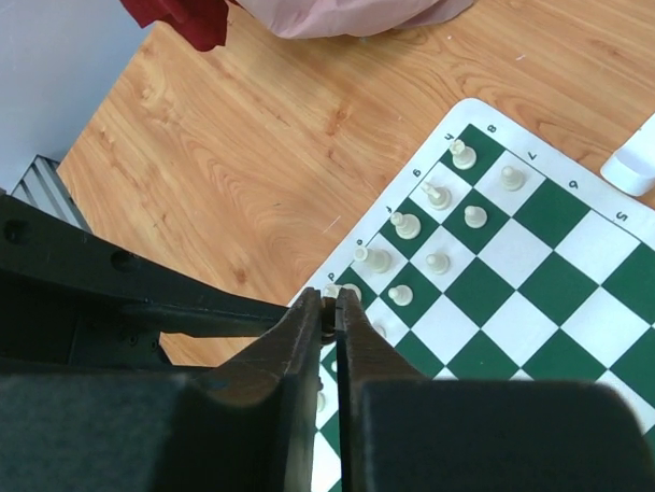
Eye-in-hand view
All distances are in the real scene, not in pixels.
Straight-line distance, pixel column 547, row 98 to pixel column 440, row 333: 7.5 in.
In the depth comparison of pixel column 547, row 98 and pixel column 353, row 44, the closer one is pixel column 547, row 98.
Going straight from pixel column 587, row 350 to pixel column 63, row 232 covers 11.6 in.
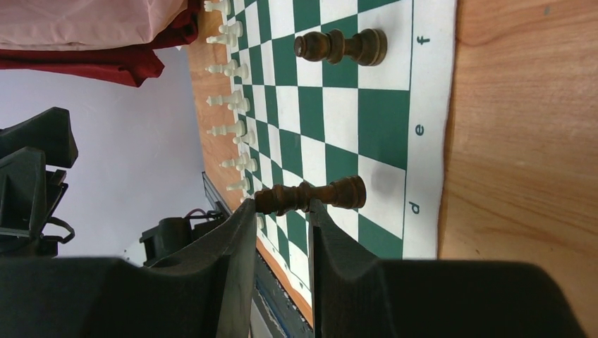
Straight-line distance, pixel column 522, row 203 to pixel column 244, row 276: 3.7 in.
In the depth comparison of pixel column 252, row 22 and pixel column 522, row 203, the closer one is pixel column 522, row 203.
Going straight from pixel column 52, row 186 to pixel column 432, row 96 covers 14.1 in.
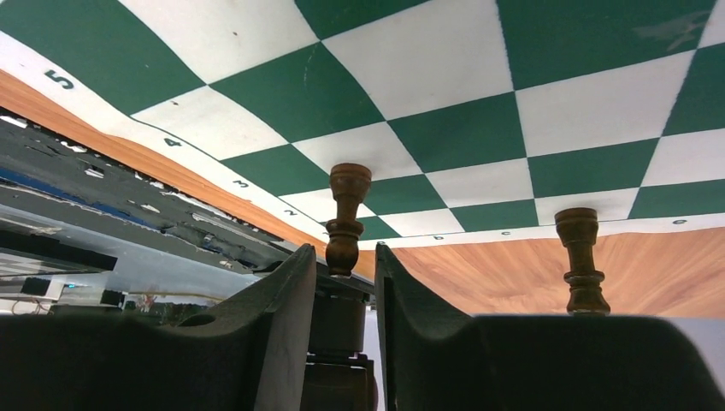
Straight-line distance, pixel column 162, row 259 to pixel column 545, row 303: 15.9 in.
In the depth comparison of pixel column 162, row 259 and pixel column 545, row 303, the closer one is pixel column 162, row 259.
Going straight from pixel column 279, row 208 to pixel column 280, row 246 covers 3.4 in.
